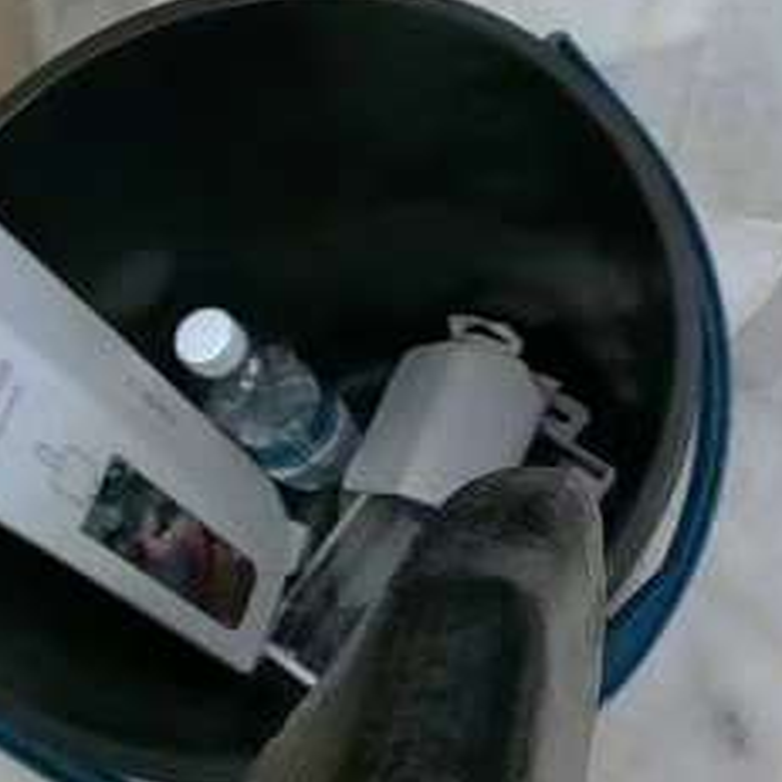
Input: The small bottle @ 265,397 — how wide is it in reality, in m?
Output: about 0.051 metres
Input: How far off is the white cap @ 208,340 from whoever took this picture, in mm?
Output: about 627 millimetres
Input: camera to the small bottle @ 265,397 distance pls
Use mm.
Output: about 665 millimetres
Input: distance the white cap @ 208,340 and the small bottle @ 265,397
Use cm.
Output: about 4.9 centimetres
